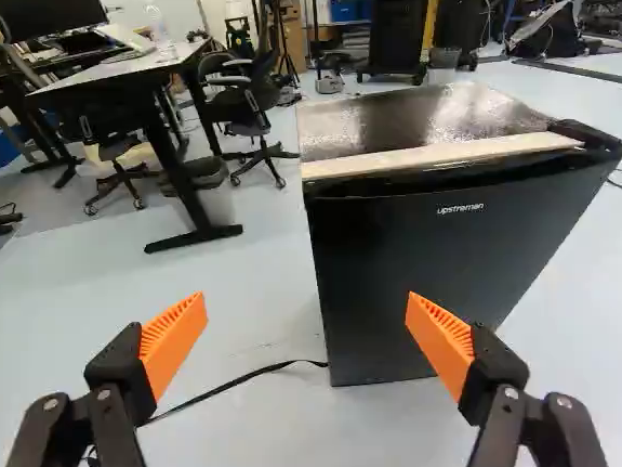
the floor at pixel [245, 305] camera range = 1.1 m
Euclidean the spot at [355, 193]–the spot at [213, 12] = 4.3 m
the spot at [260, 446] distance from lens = 0.7 m
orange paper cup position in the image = Can't see any orange paper cup
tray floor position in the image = Not in view
